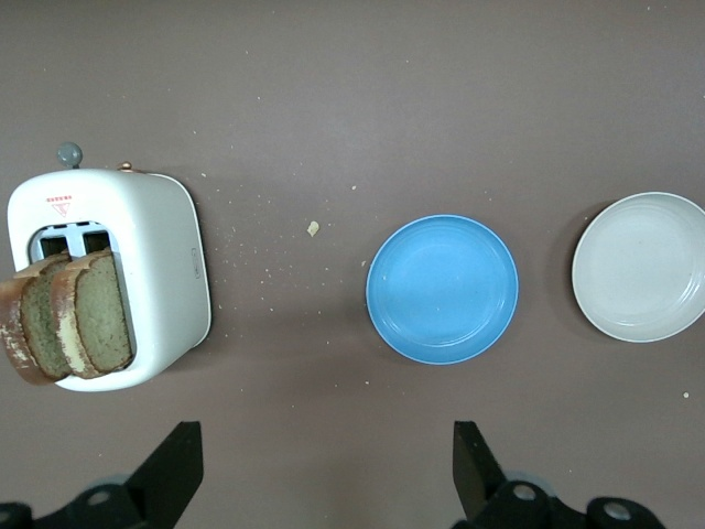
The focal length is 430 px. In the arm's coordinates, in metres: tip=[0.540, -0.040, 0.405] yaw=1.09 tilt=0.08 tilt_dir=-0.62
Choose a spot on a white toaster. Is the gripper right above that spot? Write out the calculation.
White toaster: at (154, 254)
Where the gripper would land: (351, 263)
Offset right in the image: about -0.195 m
Offset up in the image: about 0.037 m
Image right, in the arm's axes = (cos(yaw), sin(yaw)) = (cos(1.09), sin(1.09)) = (0.462, 0.887)
Image up, in the arm's axes = (-sin(yaw), cos(yaw)) = (-0.887, 0.462)
Move = offset right * image right + offset up * image up = -0.195 * (0.462, 0.887) + 0.037 * (-0.887, 0.462) = (-0.123, -0.156) m
Target = tip + move = (0.540, -0.040) + (-0.123, -0.156) = (0.417, -0.196) m
Distance to move = sqrt((-0.123)^2 + (-0.156)^2) = 0.199 m
Lined up (within 0.02 m)? 0.199 >= 0.02, so no
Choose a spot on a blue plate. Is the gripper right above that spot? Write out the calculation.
Blue plate: at (441, 290)
Where the gripper would land: (351, 263)
Offset right in the image: about 0.119 m
Offset up in the image: about -0.038 m
Image right, in the arm's axes = (cos(yaw), sin(yaw)) = (cos(1.09), sin(1.09)) = (0.462, 0.887)
Image up, in the arm's axes = (-sin(yaw), cos(yaw)) = (-0.887, 0.462)
Move = offset right * image right + offset up * image up = 0.119 * (0.462, 0.887) + (-0.038) * (-0.887, 0.462) = (0.089, 0.088) m
Target = tip + move = (0.540, -0.040) + (0.089, 0.088) = (0.629, 0.048) m
Distance to move = sqrt(0.089^2 + 0.088^2) = 0.125 m
Lined up (within 0.02 m)? 0.125 >= 0.02, so no
